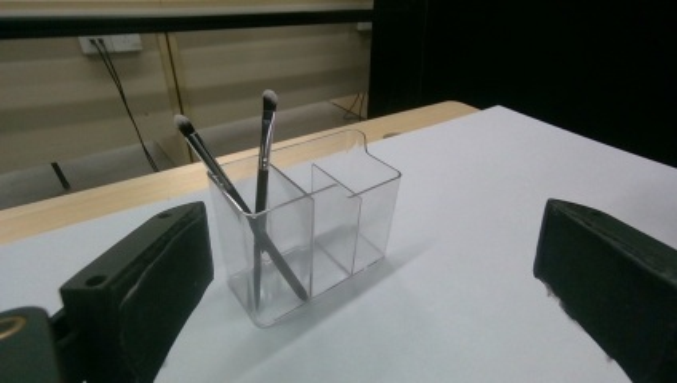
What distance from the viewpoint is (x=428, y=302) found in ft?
0.89

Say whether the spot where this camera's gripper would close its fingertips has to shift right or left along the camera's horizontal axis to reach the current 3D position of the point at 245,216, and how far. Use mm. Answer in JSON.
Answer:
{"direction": "left", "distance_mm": 60}

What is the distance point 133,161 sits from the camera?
1608mm

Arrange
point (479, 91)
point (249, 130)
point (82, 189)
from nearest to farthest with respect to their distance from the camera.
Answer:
point (479, 91)
point (82, 189)
point (249, 130)

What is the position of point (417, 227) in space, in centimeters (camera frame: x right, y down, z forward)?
(7.8, 3.6, 34.5)

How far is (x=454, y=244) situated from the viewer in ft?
1.07

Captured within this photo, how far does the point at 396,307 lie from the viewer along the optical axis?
26.4 centimetres

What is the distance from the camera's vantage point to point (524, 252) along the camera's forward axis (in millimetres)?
323

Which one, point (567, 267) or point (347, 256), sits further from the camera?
point (347, 256)

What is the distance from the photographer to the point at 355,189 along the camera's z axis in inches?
11.71

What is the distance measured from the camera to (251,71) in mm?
1478

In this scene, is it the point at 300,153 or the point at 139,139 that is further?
the point at 139,139

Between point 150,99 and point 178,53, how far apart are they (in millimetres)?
196

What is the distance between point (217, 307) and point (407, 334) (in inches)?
5.47

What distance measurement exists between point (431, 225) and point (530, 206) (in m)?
0.13

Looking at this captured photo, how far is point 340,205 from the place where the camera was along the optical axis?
0.23m

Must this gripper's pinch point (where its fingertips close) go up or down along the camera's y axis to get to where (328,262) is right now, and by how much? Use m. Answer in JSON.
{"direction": "down", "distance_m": 0.044}

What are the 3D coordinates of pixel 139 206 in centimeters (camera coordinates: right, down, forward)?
(-21.9, 1.7, 37.9)

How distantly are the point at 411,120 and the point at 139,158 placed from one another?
147.5 centimetres

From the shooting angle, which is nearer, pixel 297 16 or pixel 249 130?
pixel 297 16

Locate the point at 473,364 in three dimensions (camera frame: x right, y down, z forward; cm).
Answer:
(8.9, 11.6, 23.0)

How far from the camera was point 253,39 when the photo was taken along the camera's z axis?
4.630 ft

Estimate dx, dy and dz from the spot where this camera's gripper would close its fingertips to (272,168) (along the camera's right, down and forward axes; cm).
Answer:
(-5.5, -2.3, 12.3)

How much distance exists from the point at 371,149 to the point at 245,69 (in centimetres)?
116.7

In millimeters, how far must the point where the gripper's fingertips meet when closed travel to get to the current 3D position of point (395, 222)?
242

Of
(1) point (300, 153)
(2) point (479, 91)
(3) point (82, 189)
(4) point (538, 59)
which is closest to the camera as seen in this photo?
(1) point (300, 153)

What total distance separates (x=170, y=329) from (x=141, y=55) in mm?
1368
